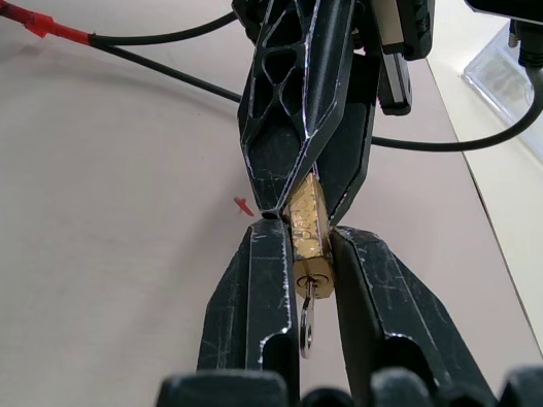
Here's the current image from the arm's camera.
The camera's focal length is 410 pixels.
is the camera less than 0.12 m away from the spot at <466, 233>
No
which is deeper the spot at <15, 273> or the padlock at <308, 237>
The spot at <15, 273> is the farther one.
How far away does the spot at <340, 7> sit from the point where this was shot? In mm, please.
Depth: 111 mm.
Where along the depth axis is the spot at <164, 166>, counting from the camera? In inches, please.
Its depth is about 8.5 in.
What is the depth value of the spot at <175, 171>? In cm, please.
21.7 cm or so.
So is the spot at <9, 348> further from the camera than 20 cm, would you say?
No
